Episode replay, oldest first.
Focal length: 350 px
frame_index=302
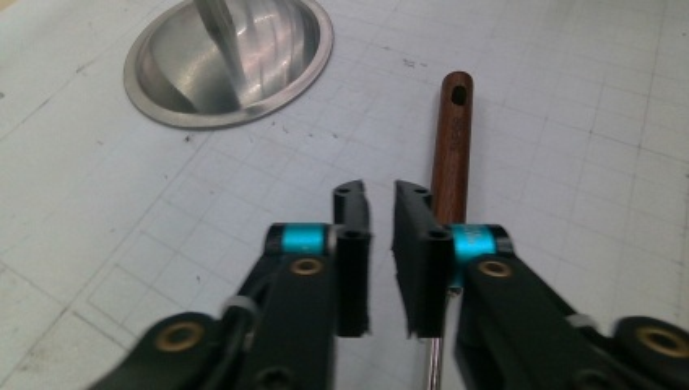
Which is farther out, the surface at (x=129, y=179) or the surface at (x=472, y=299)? surface at (x=129, y=179)
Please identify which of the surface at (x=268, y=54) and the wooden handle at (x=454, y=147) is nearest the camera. wooden handle at (x=454, y=147)
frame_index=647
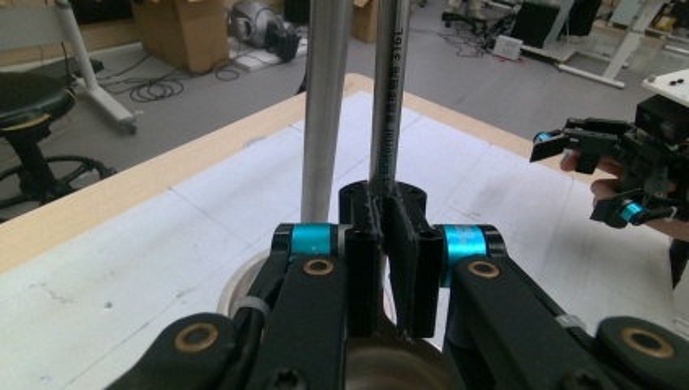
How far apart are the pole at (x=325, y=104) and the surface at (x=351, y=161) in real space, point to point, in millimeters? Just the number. 317
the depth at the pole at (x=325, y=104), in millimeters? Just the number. 168
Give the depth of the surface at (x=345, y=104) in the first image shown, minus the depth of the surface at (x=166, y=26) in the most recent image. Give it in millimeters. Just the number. -1748
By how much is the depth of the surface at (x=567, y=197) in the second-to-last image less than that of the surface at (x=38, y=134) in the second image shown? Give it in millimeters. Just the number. 734
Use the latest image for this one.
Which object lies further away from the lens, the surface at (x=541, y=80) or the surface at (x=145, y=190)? surface at (x=541, y=80)
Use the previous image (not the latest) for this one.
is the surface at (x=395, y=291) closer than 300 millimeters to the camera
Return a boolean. true
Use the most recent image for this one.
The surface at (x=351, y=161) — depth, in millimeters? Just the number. 485
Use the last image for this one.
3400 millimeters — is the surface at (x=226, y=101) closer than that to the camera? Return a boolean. true
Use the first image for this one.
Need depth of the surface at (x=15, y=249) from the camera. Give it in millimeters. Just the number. 183
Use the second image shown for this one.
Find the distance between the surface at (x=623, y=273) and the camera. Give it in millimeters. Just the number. 383
